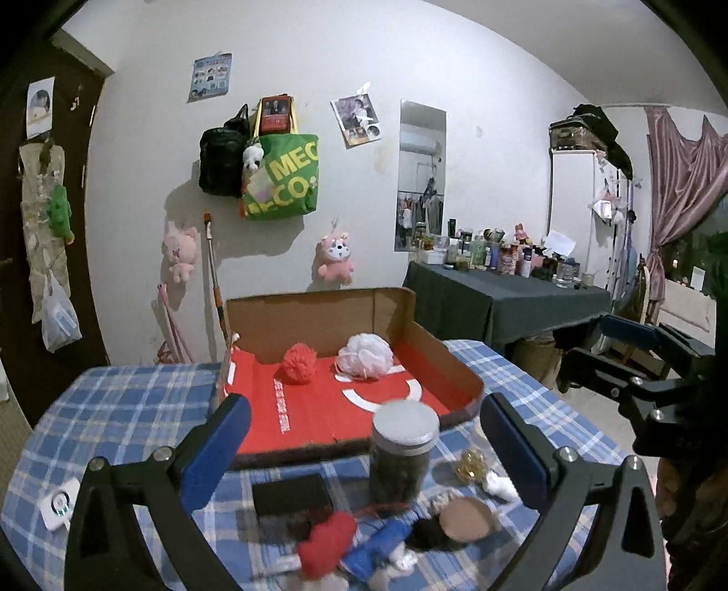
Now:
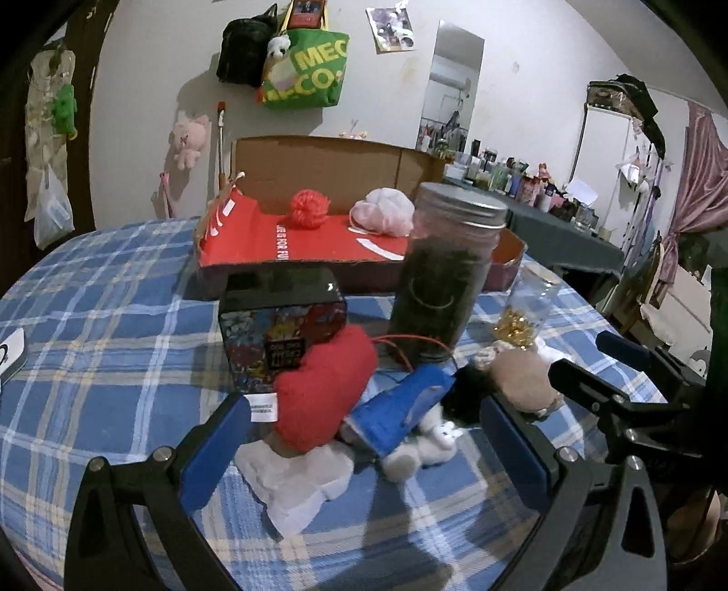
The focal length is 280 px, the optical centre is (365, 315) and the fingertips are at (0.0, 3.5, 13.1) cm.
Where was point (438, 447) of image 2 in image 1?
[399, 571]
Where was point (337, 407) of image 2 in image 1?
[334, 558]
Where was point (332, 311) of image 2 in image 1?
[324, 509]
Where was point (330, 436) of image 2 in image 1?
[333, 570]
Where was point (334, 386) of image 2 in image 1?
[331, 550]
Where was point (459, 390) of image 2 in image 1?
[415, 534]
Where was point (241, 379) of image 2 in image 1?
[274, 539]
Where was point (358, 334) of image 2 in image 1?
[344, 517]
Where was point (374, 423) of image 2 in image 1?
[357, 564]
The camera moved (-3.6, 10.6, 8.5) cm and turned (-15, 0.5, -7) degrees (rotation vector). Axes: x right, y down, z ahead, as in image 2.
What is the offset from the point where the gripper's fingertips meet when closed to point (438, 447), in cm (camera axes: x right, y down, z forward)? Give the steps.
Same point in image 1: (399, 571)
Lens distortion: too large to triangulate
Depth ~ 13.6 cm
Right of the camera ~ 4.0 cm
Down from the camera ~ 7.1 cm
Offset = (right, down, depth) - fingertips = (4.0, 7.1, 13.6) - (0.0, 3.5, 13.1) = (4.0, 3.6, 0.5) cm
Would closing now pinch that exact spot? no
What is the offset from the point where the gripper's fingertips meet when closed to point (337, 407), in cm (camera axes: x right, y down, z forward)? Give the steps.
Same point in image 1: (334, 558)
Lens distortion: too large to triangulate
Depth ~ 13.1 cm
Right of the camera ~ -1.4 cm
Down from the camera ~ 4.5 cm
Offset = (right, down, depth) - fingertips = (-1.4, 4.5, 13.1) - (0.0, 3.5, 13.1) = (-1.4, 1.0, 0.0) cm
Would closing now pinch that exact spot? yes
